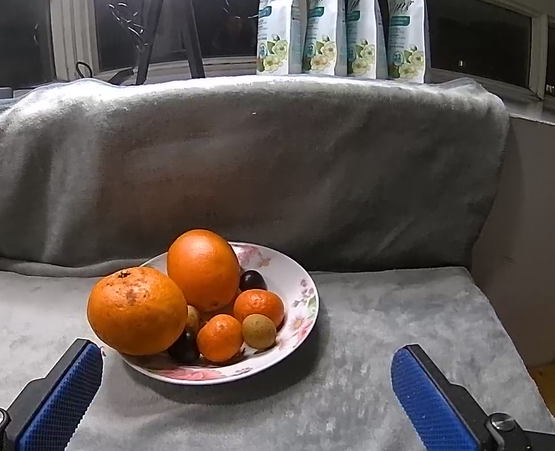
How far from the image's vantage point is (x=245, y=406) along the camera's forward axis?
223mm

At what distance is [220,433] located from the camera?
0.20m

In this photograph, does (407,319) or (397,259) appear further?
(397,259)

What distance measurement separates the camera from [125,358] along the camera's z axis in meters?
0.22

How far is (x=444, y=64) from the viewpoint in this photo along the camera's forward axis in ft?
3.25

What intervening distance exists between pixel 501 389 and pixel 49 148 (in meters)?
0.48

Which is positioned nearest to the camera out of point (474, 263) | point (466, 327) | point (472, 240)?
point (466, 327)

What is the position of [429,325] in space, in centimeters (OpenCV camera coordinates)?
(14.0, 8.9, 29.2)

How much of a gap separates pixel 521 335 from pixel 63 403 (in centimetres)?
62.3

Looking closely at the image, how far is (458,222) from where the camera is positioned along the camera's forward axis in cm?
34.8

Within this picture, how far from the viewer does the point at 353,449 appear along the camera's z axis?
19.1 centimetres

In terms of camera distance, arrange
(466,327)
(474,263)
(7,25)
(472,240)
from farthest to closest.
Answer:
(7,25) → (474,263) → (472,240) → (466,327)

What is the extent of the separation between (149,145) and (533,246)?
483mm

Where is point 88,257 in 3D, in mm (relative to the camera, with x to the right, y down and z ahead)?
(-220, 35, 366)

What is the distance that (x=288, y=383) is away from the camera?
0.798ft

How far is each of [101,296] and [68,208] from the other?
0.17 m

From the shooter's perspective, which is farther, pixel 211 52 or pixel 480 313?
pixel 211 52

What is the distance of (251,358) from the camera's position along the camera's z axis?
0.25 meters

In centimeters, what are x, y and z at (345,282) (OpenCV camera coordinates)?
(6.9, 5.8, 35.0)

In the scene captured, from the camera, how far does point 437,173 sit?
0.33m

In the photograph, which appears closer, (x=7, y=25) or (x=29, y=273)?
(x=29, y=273)

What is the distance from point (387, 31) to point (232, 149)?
0.33 metres

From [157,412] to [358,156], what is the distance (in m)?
0.28
